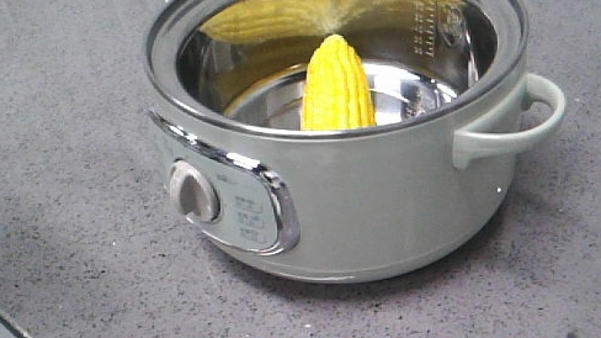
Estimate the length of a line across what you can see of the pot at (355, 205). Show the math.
Real span ≈ 23.2 cm
Edge pixels: (152, 119), (560, 119)
Apparent span = 560 − 152 = 408 px
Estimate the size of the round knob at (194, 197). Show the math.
Real span ≈ 3.8 cm
Edge pixels: (170, 172), (215, 218)
Apparent span = √((215 − 170)² + (218 − 172)²) = 64 px
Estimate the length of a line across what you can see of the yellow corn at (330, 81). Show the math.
Real span ≈ 4.3 cm
Edge pixels: (306, 83), (366, 80)
Apparent span = √((366 − 306)² + (83 − 80)²) = 60 px
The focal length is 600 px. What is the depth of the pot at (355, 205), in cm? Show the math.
Depth = focal length × real span / apparent span = 600 × 23.2 / 408 = 34.1 cm
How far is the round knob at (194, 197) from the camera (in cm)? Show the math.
Depth = focal length × real span / apparent span = 600 × 3.8 / 64 = 35.6 cm
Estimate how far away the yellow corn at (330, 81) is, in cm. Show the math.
Depth = focal length × real span / apparent span = 600 × 4.3 / 60 = 43.0 cm
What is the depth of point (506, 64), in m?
0.34
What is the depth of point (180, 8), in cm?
41.0
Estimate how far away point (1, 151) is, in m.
0.54
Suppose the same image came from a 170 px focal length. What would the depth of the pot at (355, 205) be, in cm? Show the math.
Depth = focal length × real span / apparent span = 170 × 23.2 / 408 = 9.7 cm
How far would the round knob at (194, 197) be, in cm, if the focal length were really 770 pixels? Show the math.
Depth = focal length × real span / apparent span = 770 × 3.8 / 64 = 45.7 cm
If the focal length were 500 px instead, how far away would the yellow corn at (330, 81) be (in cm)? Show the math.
Depth = focal length × real span / apparent span = 500 × 4.3 / 60 = 35.8 cm
